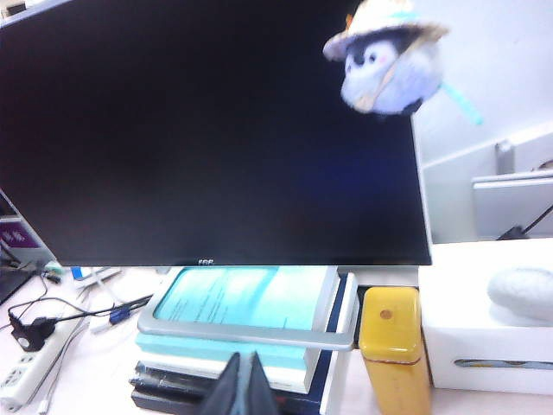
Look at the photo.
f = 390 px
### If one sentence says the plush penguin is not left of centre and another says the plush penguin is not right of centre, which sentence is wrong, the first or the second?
The second

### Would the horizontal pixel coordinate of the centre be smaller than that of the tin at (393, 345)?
Yes

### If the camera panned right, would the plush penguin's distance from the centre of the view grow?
No

